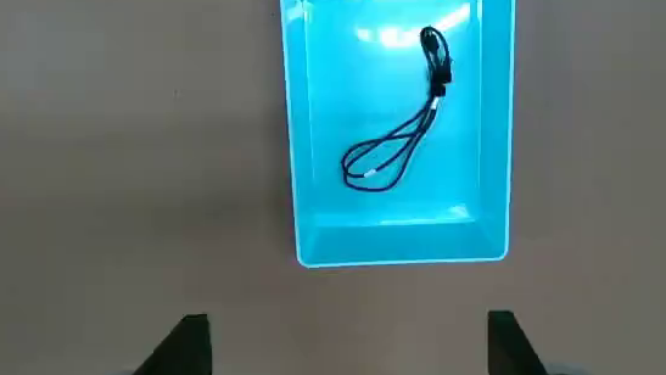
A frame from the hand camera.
Is the blue box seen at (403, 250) to the gripper's left or to its right?
Right.
depth of the blue box
Roughly is fine.
I'd say 57 centimeters.
